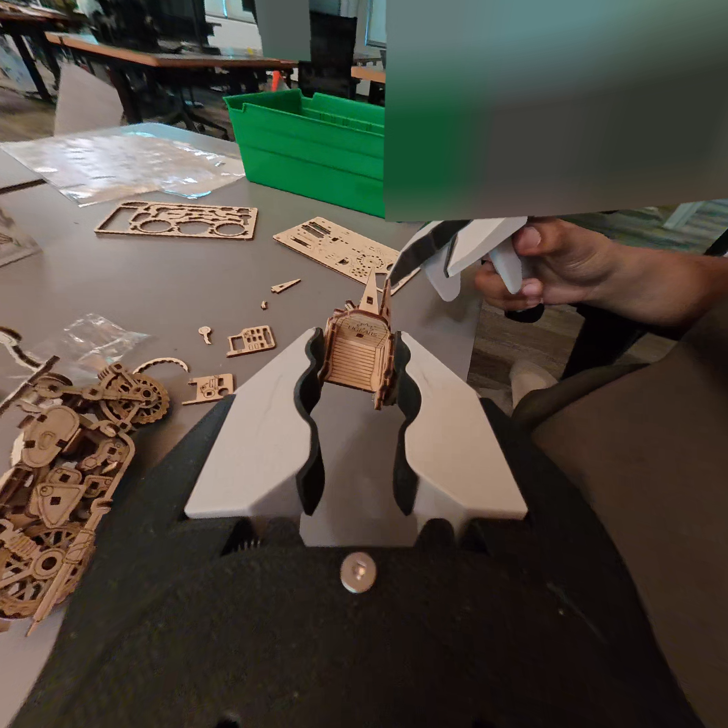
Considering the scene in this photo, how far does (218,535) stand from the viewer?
59 millimetres

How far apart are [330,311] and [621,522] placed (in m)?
0.249

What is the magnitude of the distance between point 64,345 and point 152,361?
6.1 centimetres

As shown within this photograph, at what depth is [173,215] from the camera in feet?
1.257

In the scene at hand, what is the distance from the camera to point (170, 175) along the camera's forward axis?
47.0cm

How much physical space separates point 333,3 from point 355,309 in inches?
257.61

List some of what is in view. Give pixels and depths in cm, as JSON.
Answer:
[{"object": "green bin", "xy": [311, 145], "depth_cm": 42.1}, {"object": "small wooden sub-assembly", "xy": [356, 354], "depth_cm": 14.9}, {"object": "grey table", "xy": [165, 283], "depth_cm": 29.3}]

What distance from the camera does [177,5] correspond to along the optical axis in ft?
6.569

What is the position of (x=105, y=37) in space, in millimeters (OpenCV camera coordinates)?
(-1407, -1779, 1663)

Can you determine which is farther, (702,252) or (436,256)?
(702,252)

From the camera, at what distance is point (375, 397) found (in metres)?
0.162

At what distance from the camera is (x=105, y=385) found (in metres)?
0.174

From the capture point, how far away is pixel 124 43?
66.00 inches

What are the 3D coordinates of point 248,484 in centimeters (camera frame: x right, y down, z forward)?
(-2.6, 2.7, 6.8)

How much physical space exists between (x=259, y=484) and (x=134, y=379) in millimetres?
170

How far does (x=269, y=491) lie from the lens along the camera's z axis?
0.066 m

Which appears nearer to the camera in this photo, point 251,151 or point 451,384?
point 451,384
